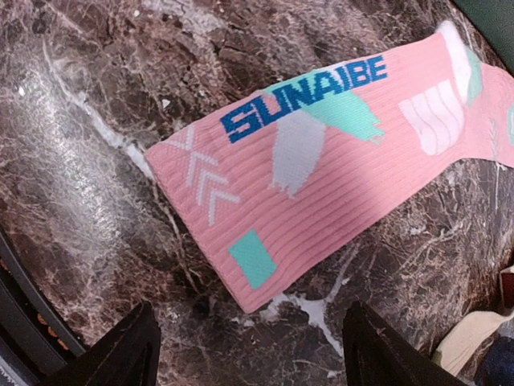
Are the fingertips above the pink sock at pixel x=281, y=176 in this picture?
no
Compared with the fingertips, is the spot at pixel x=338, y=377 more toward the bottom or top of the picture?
bottom
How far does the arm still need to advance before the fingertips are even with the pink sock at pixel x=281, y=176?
49 millimetres
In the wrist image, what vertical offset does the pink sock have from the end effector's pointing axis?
up by 42 millimetres
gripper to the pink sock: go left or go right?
right
